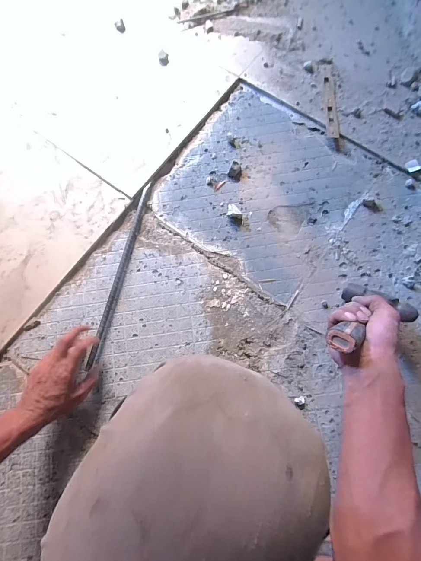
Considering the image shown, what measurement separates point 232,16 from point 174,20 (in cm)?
14.6

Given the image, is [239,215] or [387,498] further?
[239,215]

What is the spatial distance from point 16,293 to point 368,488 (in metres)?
0.644

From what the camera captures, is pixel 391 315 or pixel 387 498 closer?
pixel 387 498

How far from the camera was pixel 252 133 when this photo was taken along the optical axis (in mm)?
652

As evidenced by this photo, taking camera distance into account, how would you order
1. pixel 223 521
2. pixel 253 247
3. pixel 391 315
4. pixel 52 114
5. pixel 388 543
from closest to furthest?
pixel 223 521 → pixel 388 543 → pixel 391 315 → pixel 253 247 → pixel 52 114

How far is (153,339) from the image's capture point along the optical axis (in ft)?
1.825

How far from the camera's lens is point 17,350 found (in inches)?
21.90

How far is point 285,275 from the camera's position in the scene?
0.576 meters

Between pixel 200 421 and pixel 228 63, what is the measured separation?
809 millimetres

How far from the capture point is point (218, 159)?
64.2cm

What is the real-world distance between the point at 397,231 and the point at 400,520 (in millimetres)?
499

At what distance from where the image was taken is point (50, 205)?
0.619 m

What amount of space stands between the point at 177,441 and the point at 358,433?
0.886 feet

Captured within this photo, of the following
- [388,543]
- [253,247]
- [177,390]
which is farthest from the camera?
[253,247]

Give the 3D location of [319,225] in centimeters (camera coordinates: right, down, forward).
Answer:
(22.6, -11.4, 59.9)

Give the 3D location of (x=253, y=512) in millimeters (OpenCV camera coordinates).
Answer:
(17, 93, 116)

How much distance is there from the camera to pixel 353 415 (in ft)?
1.058

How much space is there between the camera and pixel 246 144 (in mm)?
647

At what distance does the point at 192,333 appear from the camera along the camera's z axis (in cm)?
55.7

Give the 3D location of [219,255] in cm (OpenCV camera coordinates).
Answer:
(1.8, -5.1, 59.3)

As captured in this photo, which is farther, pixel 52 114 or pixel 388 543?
pixel 52 114

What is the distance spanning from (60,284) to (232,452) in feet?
1.822
